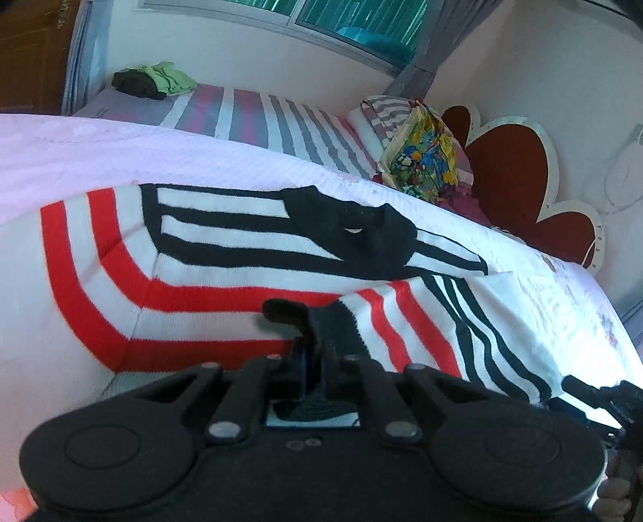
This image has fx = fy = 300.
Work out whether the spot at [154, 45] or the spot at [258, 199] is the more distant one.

spot at [154, 45]

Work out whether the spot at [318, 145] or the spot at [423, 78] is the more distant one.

spot at [423, 78]

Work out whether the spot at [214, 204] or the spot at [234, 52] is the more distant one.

spot at [234, 52]

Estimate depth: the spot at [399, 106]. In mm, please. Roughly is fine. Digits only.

1273

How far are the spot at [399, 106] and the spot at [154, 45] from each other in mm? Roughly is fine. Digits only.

1255

